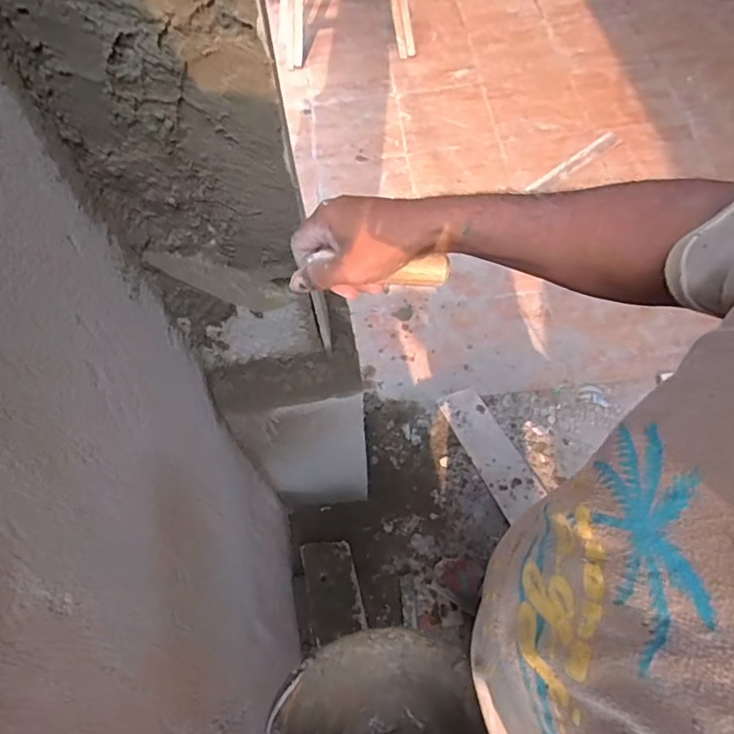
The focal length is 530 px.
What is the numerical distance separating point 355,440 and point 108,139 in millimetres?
762

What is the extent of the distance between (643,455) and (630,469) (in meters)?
0.010

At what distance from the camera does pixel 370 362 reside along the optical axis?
1.813 m

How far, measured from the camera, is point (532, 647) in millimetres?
341

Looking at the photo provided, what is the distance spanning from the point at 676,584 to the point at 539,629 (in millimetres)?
134

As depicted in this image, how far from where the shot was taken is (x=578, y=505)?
1.069 ft

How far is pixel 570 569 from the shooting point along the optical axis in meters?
0.336

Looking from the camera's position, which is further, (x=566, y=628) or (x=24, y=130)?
(x=24, y=130)

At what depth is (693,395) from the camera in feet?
0.860

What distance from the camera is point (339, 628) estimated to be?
127.0 cm

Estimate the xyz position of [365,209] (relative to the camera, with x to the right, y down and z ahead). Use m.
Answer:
(-0.001, -0.130, 0.453)

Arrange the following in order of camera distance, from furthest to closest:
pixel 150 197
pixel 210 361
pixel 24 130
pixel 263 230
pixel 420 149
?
pixel 420 149, pixel 210 361, pixel 263 230, pixel 150 197, pixel 24 130

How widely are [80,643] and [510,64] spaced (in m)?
2.793

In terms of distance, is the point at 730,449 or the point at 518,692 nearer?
the point at 730,449

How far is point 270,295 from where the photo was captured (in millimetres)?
504

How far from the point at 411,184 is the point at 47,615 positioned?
2157 millimetres

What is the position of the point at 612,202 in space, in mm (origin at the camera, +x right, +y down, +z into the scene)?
(190, -127, 427)

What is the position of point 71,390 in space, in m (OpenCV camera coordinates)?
(-0.238, 0.020, 0.418)

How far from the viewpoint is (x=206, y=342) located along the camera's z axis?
84.9 cm

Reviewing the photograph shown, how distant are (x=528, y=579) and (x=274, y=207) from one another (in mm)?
482

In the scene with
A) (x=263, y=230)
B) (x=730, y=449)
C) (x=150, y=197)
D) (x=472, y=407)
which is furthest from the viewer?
(x=472, y=407)

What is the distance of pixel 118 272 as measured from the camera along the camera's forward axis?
1.903 feet

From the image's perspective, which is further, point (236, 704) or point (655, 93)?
point (655, 93)
